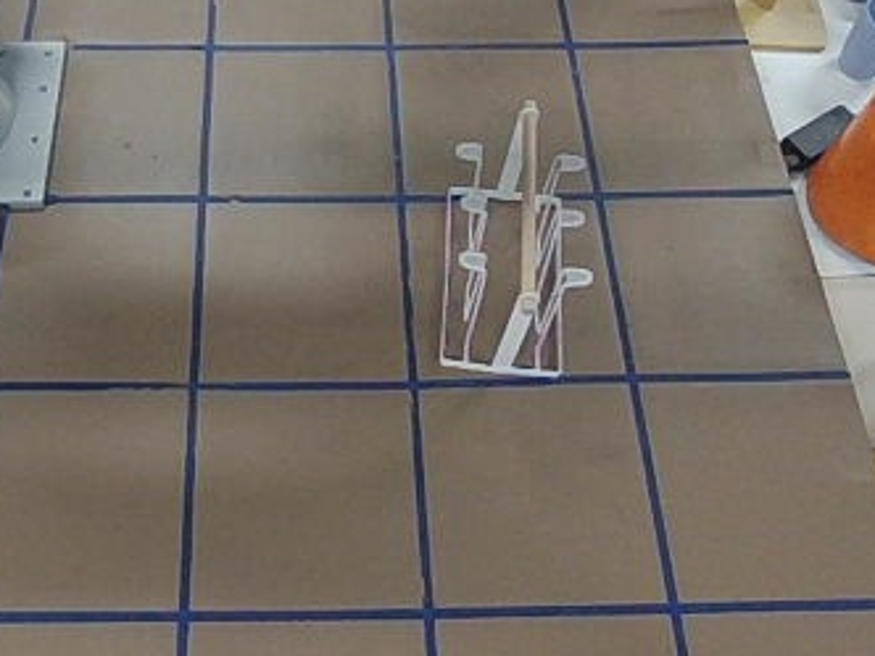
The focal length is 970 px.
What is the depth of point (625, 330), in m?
1.088
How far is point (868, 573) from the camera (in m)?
0.957
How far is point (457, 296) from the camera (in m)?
1.109
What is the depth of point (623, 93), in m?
1.257
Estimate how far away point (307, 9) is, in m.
1.334
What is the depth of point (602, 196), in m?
1.178
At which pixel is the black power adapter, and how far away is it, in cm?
(799, 148), 126.0 cm
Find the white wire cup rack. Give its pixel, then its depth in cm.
(502, 285), 112.1 cm
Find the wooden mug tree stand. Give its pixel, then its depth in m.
(786, 9), 1.407 m
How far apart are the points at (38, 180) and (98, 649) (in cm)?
54.5
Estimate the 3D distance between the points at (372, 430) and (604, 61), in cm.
59.6
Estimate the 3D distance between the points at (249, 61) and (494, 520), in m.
0.657
